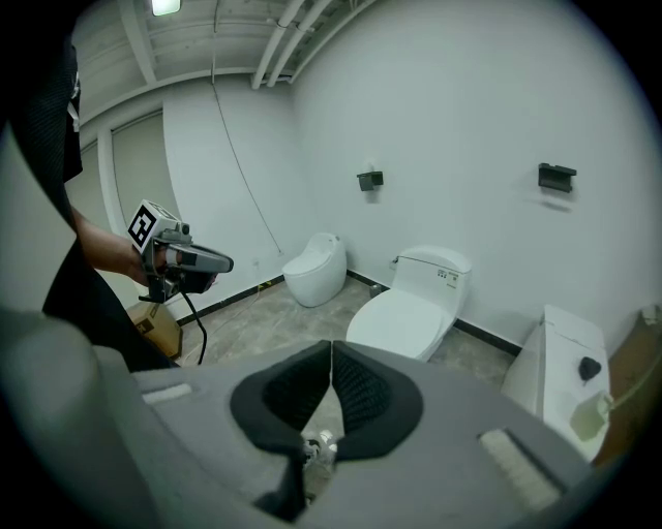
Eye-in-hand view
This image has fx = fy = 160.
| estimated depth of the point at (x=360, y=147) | 1.12m |
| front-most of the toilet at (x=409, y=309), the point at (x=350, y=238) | The toilet at (x=409, y=309) |
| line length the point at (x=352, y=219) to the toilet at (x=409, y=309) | 1.10m |
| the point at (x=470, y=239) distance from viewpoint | 0.75m |
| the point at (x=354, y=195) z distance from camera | 1.40m |
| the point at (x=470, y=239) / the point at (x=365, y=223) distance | 0.88m |
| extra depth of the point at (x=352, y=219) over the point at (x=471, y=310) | 0.70m |
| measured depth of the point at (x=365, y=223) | 1.43m |
